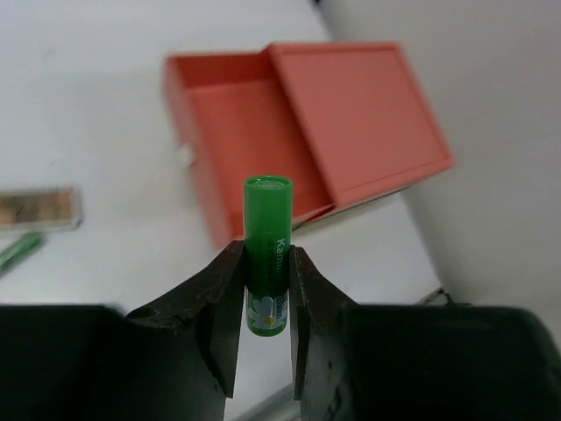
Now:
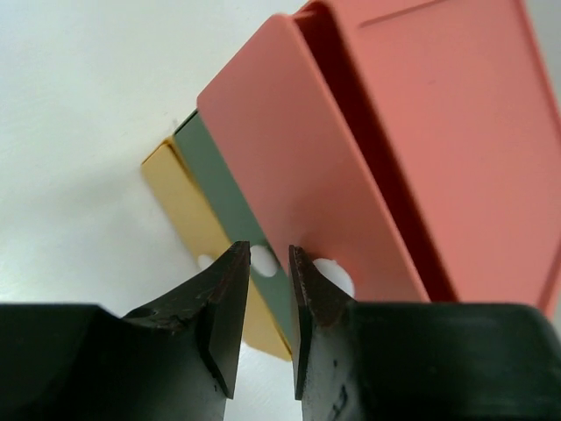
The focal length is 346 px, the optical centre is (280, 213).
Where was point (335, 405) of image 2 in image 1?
on the gripper
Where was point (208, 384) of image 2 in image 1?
on the gripper
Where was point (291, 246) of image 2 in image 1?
on the gripper
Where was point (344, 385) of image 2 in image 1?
on the gripper
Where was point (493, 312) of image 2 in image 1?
on the gripper
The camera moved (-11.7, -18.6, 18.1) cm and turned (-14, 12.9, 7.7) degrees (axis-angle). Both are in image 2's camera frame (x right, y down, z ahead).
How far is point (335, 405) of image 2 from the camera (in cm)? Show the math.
Match in image 1: it moves with the camera, so can't triangulate
Depth ≈ 5.2 cm
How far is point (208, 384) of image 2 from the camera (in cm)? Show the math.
Match in image 1: it moves with the camera, so can't triangulate
Depth ≈ 8.1 cm
